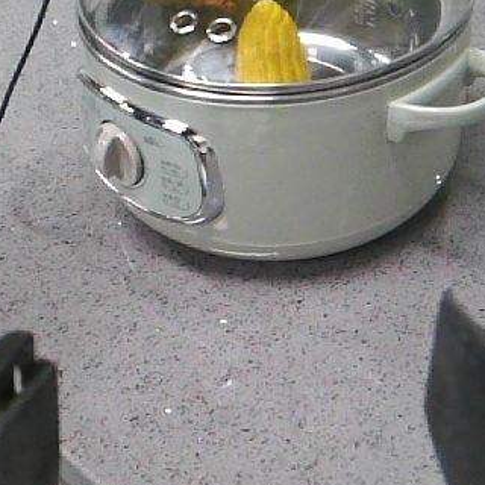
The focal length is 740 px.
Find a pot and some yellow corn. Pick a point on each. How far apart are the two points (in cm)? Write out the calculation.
Pot: at (305, 176), depth ≈ 39.4 cm
Yellow corn: at (270, 43), depth ≈ 49.0 cm
Offset in the image plane ≈ 8.8 cm
Depth offset = 49.0 - 39.4 = 9.6 cm
Distance = sqrt(offset in the image plane^2 + depth offset^2) = sqrt(8.8^2 + 9.6^2) = 13.0 cm
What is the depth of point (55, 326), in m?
0.44
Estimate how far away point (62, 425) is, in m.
0.39
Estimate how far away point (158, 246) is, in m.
0.48
